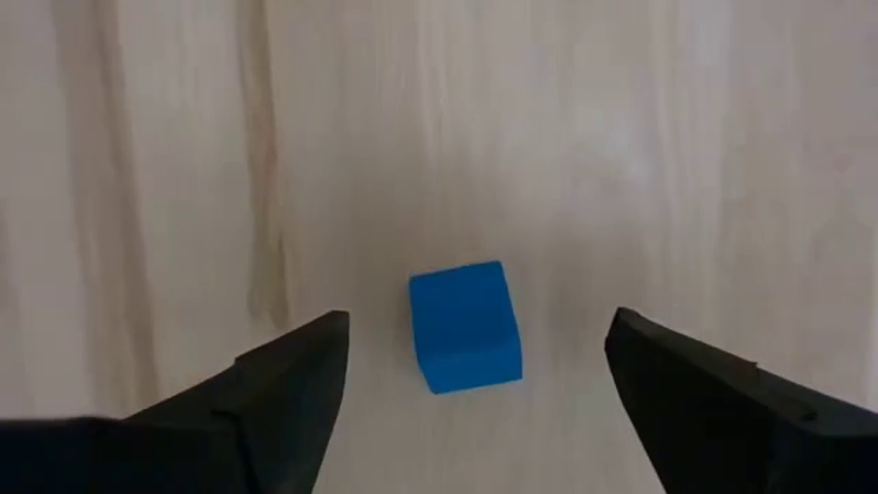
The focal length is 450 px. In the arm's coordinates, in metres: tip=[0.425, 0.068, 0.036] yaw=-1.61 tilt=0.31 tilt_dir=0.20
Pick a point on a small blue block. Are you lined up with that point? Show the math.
Small blue block: pixel (467, 327)
Where the gripper would land: (481, 308)
Error right in the picture ≈ -0.004 m
Error up in the picture ≈ -0.005 m
Picture right, in the arm's axes = (cos(yaw), sin(yaw)) = (cos(-1.61), sin(-1.61)) = (-0.039, -0.999)
Picture up, in the arm's axes = (-sin(yaw), cos(yaw)) = (0.999, -0.039)
Move = error right · picture right + error up · picture up = -0.004 · (-0.039, -0.999) + (-0.005) · (0.999, -0.039) = (-0.005, 0.004) m
Target = tip + move = (0.425, 0.068) + (-0.005, 0.004) = (0.420, 0.072) m
Length of the move = √((-0.005)² + 0.004²) = 0.006 m
Lined up (within 0.02 m)? 0.006 < 0.02, so yes
